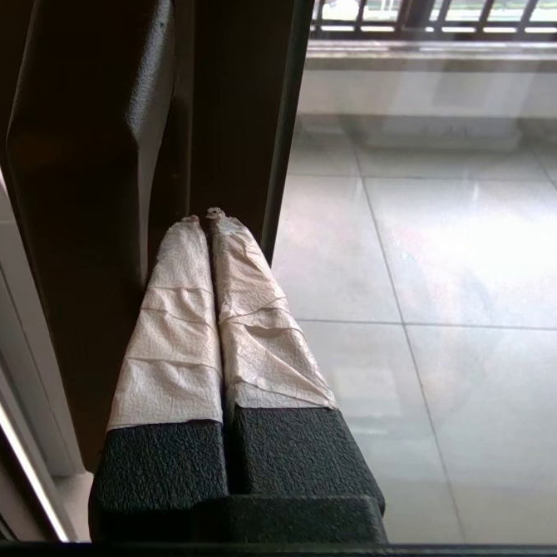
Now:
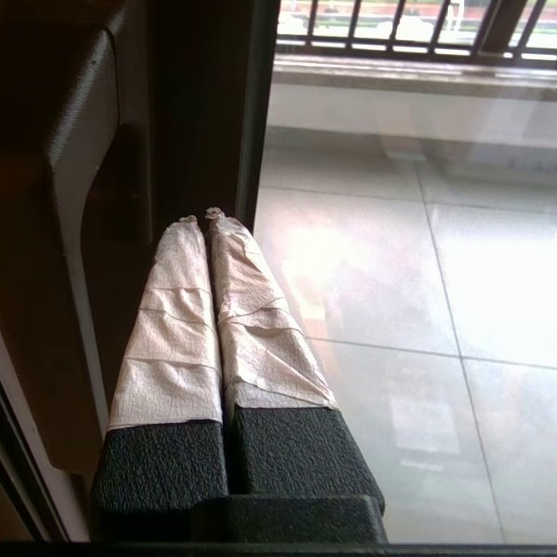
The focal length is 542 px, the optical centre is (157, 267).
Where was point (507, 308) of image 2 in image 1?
[443, 273]
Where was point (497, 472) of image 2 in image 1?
[442, 430]
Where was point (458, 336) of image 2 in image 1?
[400, 303]
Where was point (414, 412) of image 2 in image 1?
[362, 381]
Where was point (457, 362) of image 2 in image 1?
[400, 329]
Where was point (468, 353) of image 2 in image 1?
[410, 319]
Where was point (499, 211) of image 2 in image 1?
[431, 181]
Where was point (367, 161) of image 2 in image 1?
[305, 140]
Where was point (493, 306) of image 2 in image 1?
[430, 272]
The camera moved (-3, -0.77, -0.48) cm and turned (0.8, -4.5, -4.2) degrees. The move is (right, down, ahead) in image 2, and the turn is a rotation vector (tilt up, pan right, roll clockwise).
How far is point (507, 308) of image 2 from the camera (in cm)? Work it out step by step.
Match in image 1: (443, 273)
Lens distortion: small
With the camera's turn undone = (443, 273) rotated by (-0.8, 4.5, 4.2) degrees = (498, 305)
Shift in x = 498 - 507 = -9 px, too small to triangulate
Depth ≈ 145.5 cm
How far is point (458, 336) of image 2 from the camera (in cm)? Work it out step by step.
Match in image 1: (400, 303)
Lens distortion: small
With the camera's turn undone = (400, 303) rotated by (-0.8, 4.5, 4.2) degrees = (450, 332)
Shift in x = 450 - 458 = -8 px, too small to triangulate
Depth ≈ 140.5 cm
